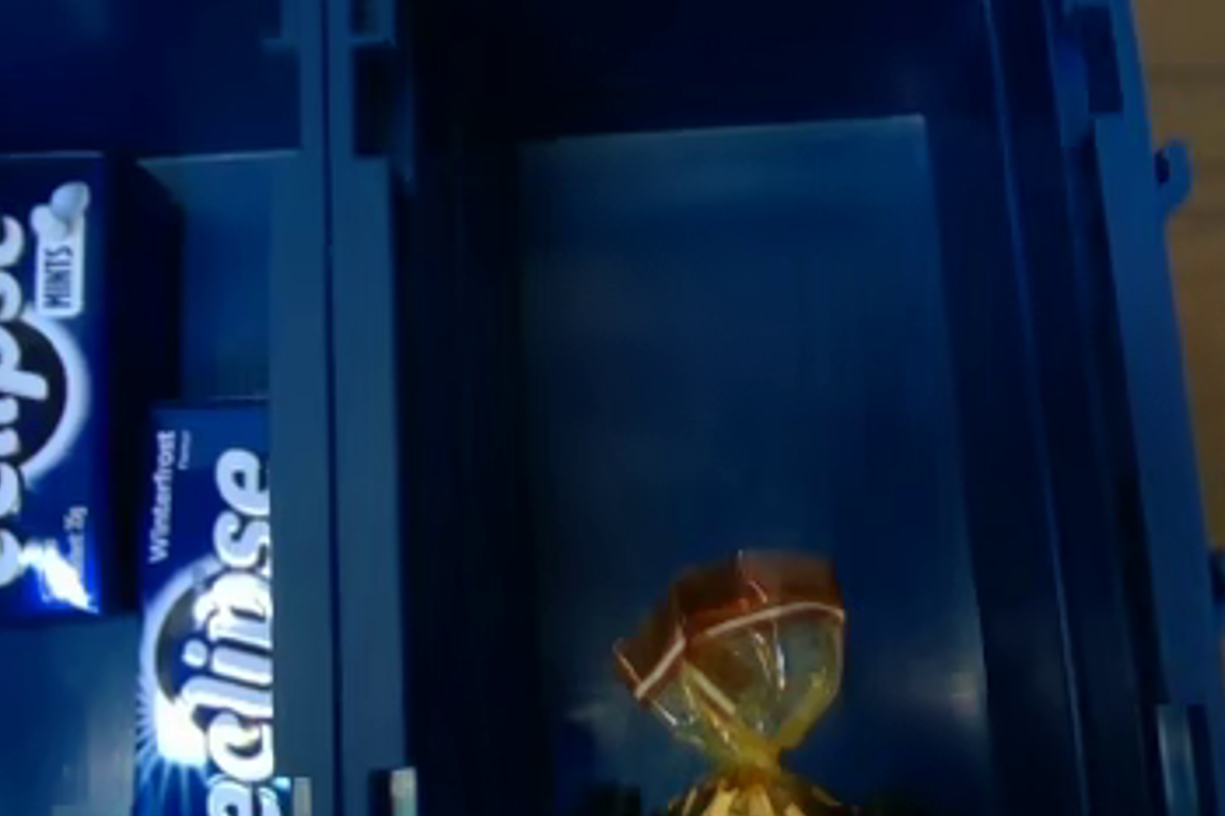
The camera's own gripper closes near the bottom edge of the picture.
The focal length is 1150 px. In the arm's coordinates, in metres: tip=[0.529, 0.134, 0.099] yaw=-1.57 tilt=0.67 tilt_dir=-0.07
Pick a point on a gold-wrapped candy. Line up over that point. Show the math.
Gold-wrapped candy: at (736, 712)
Spot straight below the gripper: (777, 790)
Gap right in the picture ≈ -0.004 m
Gap up in the picture ≈ 0.007 m
Picture right, in the arm's axes = (cos(yaw), sin(yaw)) = (cos(-1.57), sin(-1.57)) = (0.001, -1.000)
Picture up, in the arm's axes = (-sin(yaw), cos(yaw)) = (1.000, 0.001)
Move = gap right × picture right + gap up × picture up = -0.004 × (0.001, -1.000) + 0.007 × (1.000, 0.001) = (0.007, 0.004) m
New position = tip + move = (0.529, 0.134) + (0.007, 0.004) = (0.536, 0.138) m
Distance to move = √(0.007² + 0.004²) = 0.008 m
Lined up before moving (within 0.02 m)? 0.008 < 0.02, so yes
